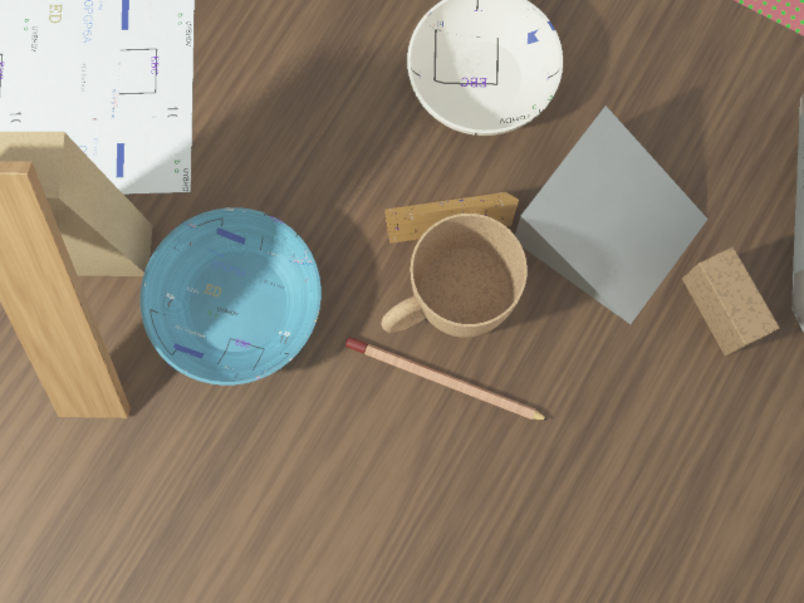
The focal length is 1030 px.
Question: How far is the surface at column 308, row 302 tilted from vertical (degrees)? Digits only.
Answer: 39

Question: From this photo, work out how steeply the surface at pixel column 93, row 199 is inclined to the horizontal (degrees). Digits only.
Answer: 90

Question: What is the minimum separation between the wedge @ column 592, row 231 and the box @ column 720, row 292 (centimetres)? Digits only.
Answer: 1.0

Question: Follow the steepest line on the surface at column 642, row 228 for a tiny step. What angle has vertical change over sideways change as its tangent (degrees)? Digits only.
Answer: 31

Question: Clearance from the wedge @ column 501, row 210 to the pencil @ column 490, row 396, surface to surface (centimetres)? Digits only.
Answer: 7.4

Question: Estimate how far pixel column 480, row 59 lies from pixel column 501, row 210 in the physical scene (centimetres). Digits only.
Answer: 13.5

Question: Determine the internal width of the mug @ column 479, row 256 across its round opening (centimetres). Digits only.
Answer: 7.1

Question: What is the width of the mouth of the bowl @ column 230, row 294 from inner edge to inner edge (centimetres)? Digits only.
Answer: 11.9

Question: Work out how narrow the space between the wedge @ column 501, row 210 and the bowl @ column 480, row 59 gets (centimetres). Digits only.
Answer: 4.2

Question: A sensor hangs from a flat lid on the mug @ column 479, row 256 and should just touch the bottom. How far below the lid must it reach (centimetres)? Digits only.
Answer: 6.4

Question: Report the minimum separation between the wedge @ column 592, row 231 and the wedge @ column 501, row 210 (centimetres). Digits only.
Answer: 0.7

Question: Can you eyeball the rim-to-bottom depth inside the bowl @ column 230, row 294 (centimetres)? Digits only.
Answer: 2.8

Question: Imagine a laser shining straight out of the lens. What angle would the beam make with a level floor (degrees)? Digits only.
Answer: 78

